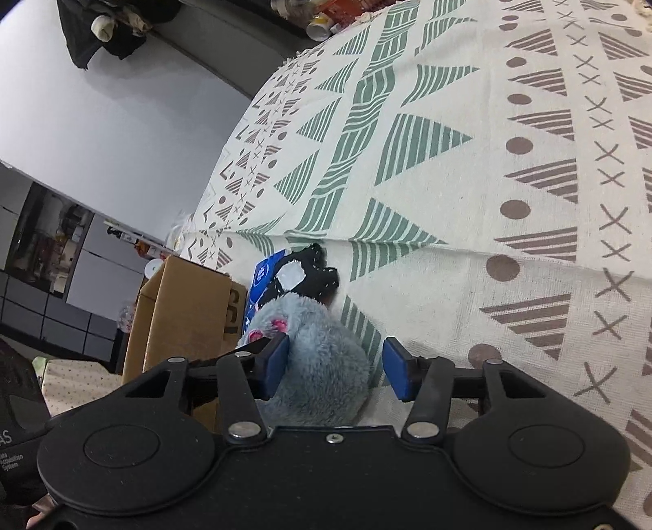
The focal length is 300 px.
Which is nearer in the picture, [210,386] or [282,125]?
[210,386]

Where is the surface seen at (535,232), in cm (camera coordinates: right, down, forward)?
(10.6, -1.9, 13.4)

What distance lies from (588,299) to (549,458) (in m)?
0.10

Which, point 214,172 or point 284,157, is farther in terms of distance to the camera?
point 214,172

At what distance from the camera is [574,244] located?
0.12m

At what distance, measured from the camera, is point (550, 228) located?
0.13 meters

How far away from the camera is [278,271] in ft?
0.76

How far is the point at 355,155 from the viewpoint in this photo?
0.26 metres

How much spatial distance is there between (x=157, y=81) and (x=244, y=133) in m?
1.15

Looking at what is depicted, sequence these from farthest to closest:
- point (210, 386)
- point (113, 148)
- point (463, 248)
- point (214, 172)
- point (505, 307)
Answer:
point (113, 148) → point (214, 172) → point (463, 248) → point (505, 307) → point (210, 386)

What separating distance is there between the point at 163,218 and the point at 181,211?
0.14 metres

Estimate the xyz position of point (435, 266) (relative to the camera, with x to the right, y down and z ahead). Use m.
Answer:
(0.058, -0.001, 0.167)

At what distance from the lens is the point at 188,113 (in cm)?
127.4

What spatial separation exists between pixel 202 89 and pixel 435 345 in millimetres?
1679

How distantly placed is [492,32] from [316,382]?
0.31 m

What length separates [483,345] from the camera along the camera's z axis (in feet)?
0.45

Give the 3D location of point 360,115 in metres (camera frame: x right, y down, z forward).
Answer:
(0.027, -0.159, 0.287)

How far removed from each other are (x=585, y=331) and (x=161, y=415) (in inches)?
6.31

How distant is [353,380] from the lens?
0.15 metres

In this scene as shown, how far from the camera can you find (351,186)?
24.0cm

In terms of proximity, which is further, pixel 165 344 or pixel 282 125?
pixel 282 125

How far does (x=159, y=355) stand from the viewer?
0.23m

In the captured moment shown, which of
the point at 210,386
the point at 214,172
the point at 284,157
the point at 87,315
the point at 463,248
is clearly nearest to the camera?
the point at 210,386
